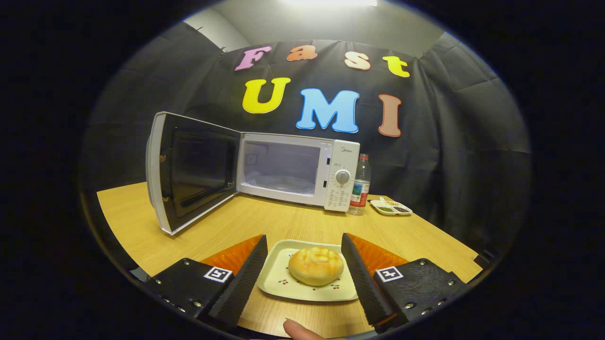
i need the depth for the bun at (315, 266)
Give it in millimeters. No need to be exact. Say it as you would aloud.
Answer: one hundred seventy millimetres
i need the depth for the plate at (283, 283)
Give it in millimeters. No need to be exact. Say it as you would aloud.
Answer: one hundred sixty-six millimetres
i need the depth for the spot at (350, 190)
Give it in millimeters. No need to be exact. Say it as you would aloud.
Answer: four hundred fifty-six millimetres
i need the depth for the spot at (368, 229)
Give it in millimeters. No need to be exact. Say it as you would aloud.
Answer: three hundred seventy-nine millimetres
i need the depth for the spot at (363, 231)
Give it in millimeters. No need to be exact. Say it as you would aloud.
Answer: three hundred sixty-eight millimetres
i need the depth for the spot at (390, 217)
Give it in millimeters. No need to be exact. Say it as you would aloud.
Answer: four hundred seventy millimetres
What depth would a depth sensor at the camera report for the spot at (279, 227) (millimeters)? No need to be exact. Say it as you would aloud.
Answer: three hundred forty-eight millimetres
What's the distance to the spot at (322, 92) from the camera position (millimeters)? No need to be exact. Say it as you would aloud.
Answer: seven hundred eighty-five millimetres
